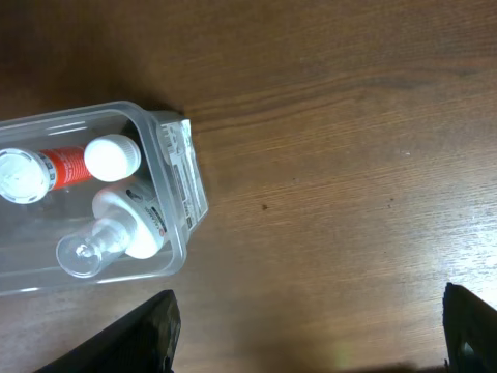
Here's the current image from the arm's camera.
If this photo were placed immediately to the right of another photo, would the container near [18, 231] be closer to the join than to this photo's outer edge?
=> Yes.
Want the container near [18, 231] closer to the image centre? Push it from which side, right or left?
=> Left.
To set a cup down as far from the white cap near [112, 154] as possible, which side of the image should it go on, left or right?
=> Right.
